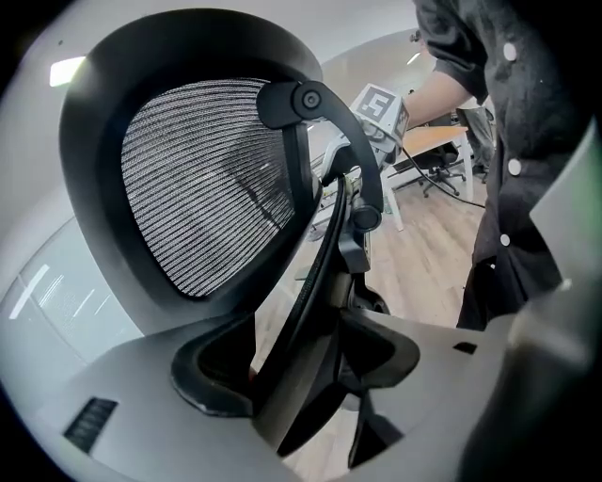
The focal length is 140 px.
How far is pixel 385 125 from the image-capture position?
18.4 centimetres

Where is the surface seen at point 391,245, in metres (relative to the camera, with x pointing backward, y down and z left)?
(-1.187, 0.039, -0.839)

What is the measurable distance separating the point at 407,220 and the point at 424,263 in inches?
22.72

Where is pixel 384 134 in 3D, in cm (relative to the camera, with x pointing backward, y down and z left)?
(-19.5, -19.0, -14.7)

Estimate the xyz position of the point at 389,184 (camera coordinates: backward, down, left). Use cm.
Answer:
(-101.3, -46.2, -72.9)

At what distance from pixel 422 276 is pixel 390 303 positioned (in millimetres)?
309

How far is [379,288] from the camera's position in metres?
0.97

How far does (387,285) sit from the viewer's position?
94.7cm

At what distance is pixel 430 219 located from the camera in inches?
42.75

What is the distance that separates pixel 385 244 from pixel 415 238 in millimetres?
282

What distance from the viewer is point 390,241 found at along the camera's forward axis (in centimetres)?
122.4

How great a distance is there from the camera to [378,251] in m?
1.23

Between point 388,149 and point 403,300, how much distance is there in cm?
97.0

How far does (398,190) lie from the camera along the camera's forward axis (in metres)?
1.74

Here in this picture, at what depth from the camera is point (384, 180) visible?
1.01 meters

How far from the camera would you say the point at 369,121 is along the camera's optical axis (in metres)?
0.19

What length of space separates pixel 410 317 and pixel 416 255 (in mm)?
515
